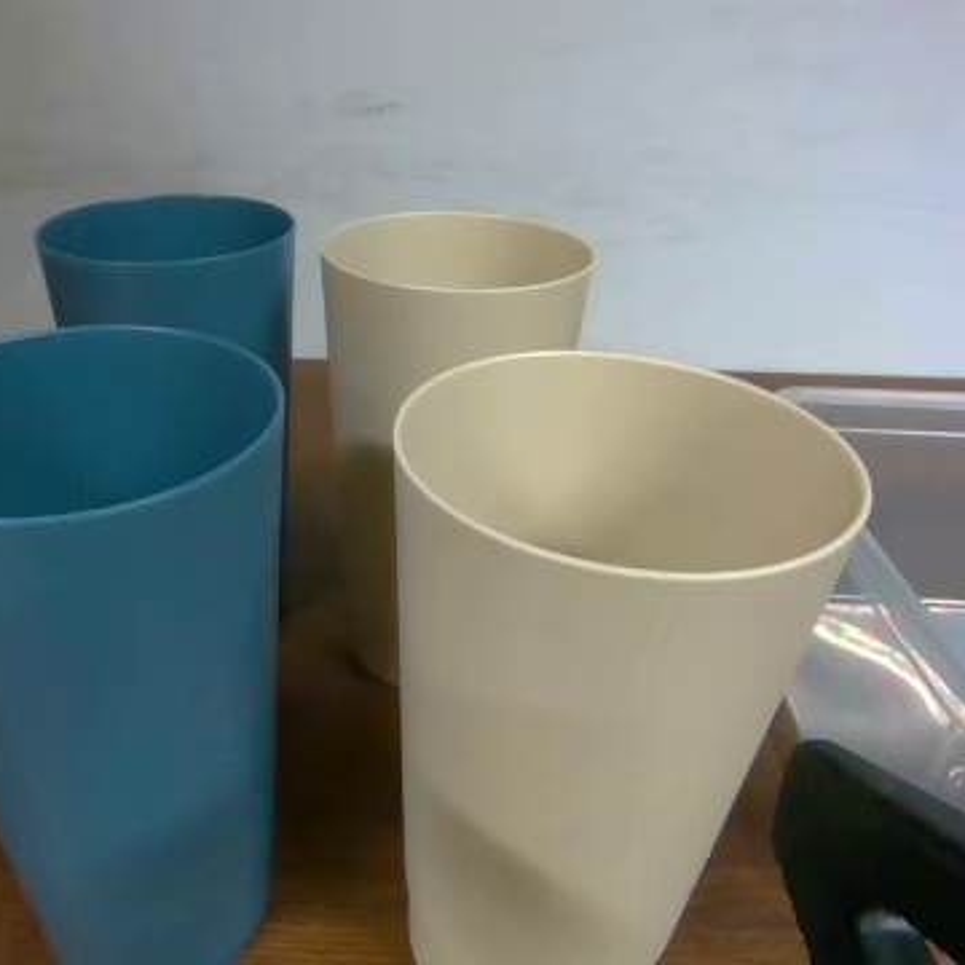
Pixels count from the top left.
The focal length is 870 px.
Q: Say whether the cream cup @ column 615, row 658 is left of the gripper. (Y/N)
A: N
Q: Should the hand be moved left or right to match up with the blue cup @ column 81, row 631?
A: left
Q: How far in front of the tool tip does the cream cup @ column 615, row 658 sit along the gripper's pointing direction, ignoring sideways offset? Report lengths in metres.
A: 0.04 m
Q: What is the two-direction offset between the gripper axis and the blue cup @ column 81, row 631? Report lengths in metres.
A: left 0.05 m / down 0.02 m
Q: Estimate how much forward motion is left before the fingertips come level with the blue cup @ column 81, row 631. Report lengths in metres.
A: 0.06 m
